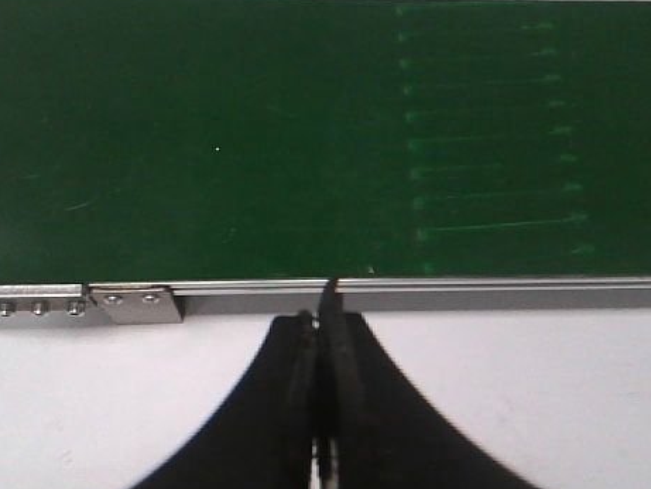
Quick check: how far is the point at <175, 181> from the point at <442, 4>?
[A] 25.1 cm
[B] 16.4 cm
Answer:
B
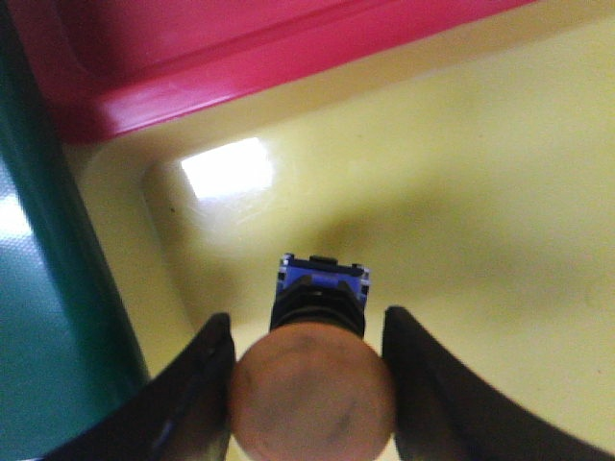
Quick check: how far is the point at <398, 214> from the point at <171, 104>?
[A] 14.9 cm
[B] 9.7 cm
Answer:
B
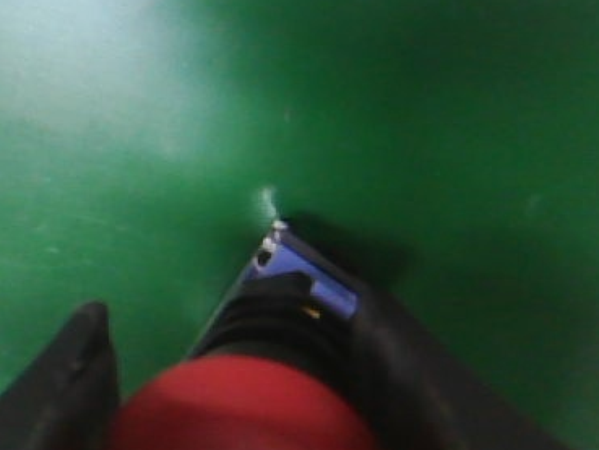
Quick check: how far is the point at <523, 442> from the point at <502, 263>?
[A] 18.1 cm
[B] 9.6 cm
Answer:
B
